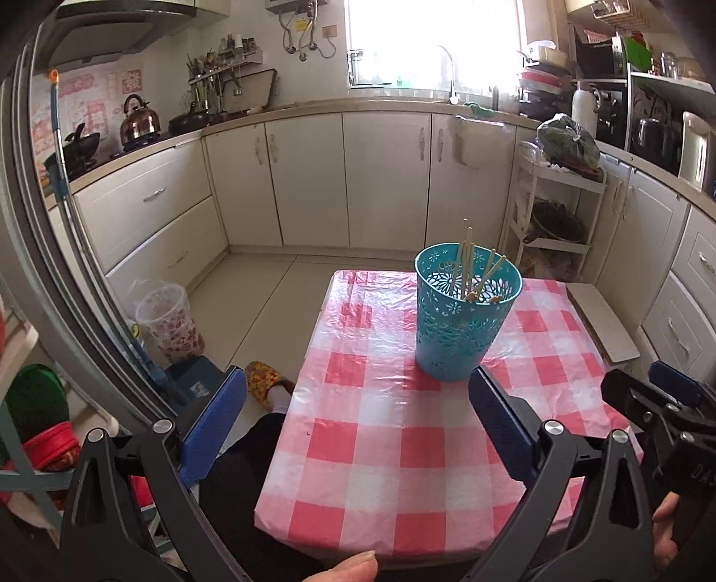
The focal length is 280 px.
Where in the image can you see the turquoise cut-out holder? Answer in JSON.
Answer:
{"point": [462, 320]}
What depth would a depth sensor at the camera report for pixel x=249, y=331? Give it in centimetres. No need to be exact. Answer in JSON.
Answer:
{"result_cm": 106}
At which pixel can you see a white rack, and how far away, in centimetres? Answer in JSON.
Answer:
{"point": [555, 214], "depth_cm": 93}
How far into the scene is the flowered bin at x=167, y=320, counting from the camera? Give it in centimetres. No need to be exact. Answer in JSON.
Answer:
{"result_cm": 77}
